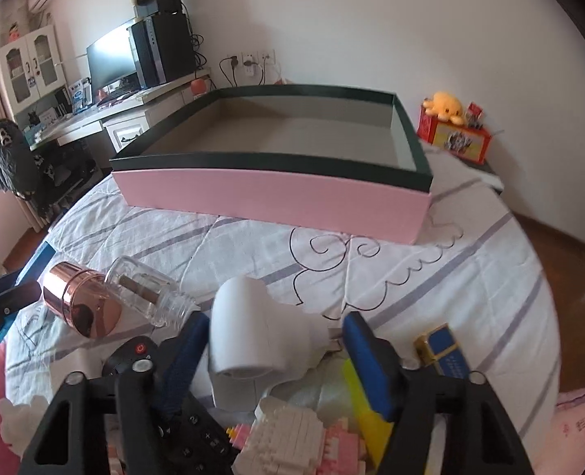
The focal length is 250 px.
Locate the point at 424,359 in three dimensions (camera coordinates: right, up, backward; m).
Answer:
(0.073, -0.064, -0.111)

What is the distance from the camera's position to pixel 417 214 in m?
0.157

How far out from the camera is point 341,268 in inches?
6.46

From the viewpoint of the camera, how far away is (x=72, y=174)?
1.200 metres

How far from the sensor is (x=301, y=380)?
11.4 centimetres

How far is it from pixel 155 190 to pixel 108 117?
1.069 m

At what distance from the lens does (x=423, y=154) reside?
0.158 meters

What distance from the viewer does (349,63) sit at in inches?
38.34

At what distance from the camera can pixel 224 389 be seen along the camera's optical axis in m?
0.093

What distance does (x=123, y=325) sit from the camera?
134 millimetres

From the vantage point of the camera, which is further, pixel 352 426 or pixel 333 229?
pixel 333 229

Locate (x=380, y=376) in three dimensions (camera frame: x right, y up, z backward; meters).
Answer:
(0.029, -0.044, -0.069)

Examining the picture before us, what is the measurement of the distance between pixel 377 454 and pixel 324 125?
360mm

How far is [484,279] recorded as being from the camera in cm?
14.6

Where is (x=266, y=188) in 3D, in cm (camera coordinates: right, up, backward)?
(-1.8, 3.5, -17.7)

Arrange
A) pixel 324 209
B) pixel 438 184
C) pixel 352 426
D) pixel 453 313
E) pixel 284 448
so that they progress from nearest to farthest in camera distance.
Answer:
pixel 284 448 < pixel 352 426 < pixel 453 313 < pixel 324 209 < pixel 438 184

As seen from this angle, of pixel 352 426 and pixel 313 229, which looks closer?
pixel 352 426

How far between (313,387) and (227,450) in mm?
54

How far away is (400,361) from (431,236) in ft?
0.444

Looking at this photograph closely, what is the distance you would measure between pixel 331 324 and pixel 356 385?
4.1 centimetres

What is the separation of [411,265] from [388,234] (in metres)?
0.029

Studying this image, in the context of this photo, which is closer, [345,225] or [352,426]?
[352,426]

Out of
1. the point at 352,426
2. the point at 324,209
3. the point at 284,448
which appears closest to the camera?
the point at 284,448
